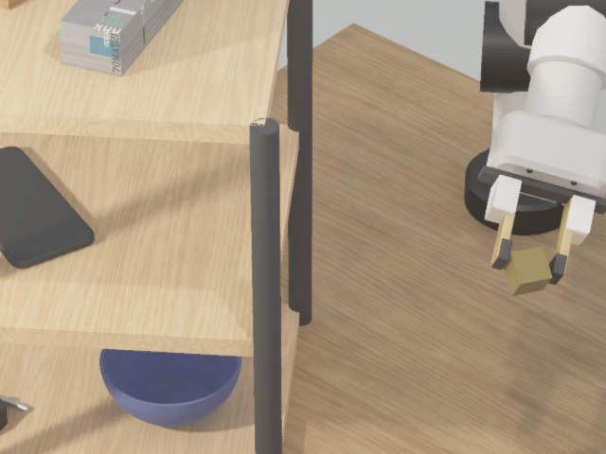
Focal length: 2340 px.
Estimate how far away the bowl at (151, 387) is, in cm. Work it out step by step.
True size ≈ 10.1 cm
Endpoints: (105, 385), (230, 392)
Apparent size = √((230 - 105)² + (392 - 385)²) = 125 px
Distance = focal length · true size / apparent size = 2340 · 10.1 / 125 = 189.1 cm
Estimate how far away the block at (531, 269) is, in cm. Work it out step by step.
True size ≈ 3.4 cm
Endpoints: (506, 276), (548, 265)
Apparent size = √((548 - 506)² + (276 - 265)²) = 43 px
Distance = focal length · true size / apparent size = 2340 · 3.4 / 43 = 185.0 cm
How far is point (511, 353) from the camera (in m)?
2.031
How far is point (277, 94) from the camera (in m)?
2.349
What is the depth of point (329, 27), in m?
3.639
